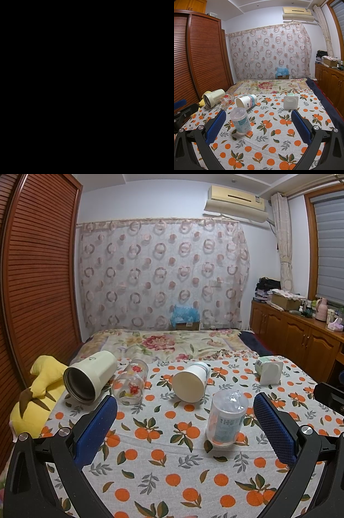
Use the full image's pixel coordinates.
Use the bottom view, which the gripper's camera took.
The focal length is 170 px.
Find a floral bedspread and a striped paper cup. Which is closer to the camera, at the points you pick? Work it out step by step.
Floral bedspread: pixel (164, 343), depth: about 133.0 cm
Striped paper cup: pixel (190, 382), depth: about 32.8 cm
Compare the depths: 32.8 < 133.0
Answer: striped paper cup
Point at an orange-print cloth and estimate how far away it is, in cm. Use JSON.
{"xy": [159, 458], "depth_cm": 21.9}
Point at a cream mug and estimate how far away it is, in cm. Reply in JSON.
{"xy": [90, 377], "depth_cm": 28.9}
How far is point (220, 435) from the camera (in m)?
0.233
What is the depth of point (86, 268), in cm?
178.0
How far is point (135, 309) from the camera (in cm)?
212.7
